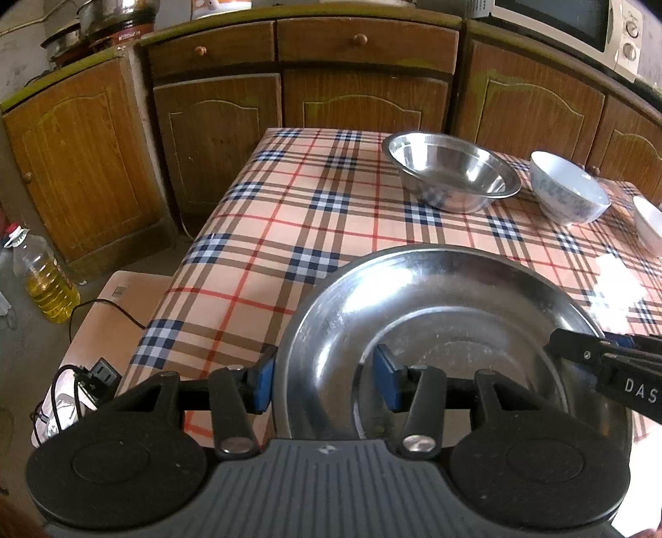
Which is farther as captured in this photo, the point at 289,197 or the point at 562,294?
the point at 289,197

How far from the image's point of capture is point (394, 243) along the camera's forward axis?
0.284 meters

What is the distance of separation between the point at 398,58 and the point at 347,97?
150 mm

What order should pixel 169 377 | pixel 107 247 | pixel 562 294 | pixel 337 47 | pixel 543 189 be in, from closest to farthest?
pixel 169 377 → pixel 562 294 → pixel 543 189 → pixel 337 47 → pixel 107 247

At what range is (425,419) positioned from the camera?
2.74 inches

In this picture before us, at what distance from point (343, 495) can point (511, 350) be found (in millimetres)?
170

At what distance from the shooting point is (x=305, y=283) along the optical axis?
0.244 m

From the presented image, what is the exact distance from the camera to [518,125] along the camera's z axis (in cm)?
53.3

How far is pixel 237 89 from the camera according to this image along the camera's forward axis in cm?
59.2

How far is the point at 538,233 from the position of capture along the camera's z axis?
1.011 ft

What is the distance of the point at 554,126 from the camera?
50.3 centimetres

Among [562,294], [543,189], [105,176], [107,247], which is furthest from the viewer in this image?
[107,247]

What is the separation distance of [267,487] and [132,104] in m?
0.906

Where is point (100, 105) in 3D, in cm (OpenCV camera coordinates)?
(-59.1, -45.8, 53.3)

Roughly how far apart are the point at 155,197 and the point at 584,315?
3.288ft

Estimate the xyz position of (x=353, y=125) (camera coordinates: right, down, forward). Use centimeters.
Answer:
(5.5, -35.8, 63.6)

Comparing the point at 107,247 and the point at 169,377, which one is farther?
the point at 107,247

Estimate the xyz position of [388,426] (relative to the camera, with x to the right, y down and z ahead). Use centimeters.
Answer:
(3.1, 7.4, 14.7)

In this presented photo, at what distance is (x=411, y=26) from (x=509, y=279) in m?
0.548

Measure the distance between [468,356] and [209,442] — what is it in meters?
0.162

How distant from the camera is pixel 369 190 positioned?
345mm

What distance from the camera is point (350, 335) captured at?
0.175 m

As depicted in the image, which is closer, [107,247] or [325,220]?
[325,220]
